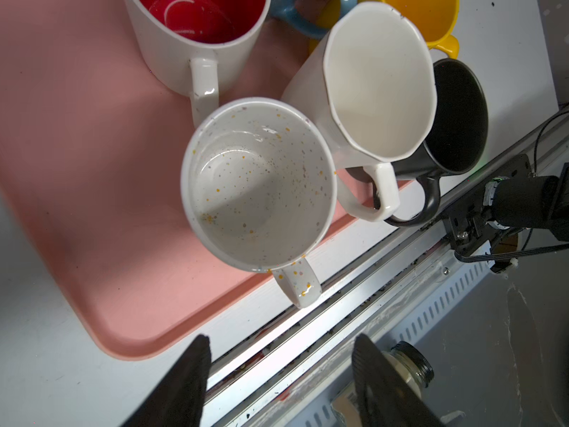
(1) 8 centimetres forward along the gripper axis — would that still leave it short of the pink rectangular tray at [76, 129]? Write 1 for yes and 0 for no.
Solution: 1
(2) Relative to my fingertips, how far to the side is the pink rectangular tray at [76, 129]?
Solution: 15.0 centimetres left.
(3) how far is the yellow mug at [431, 15] in front of gripper along the direction its pointing
Solution: 16.9 centimetres.
(4) How do I get my jaws over to the speckled white mug at [258, 169]? Need all three directions.
Solution: 2.0 centimetres left, 1.7 centimetres up and 15.3 centimetres forward.
(5) The yellow mug at [431, 15], left or right of the fingertips, and how much?
Solution: 12.0 centimetres right.
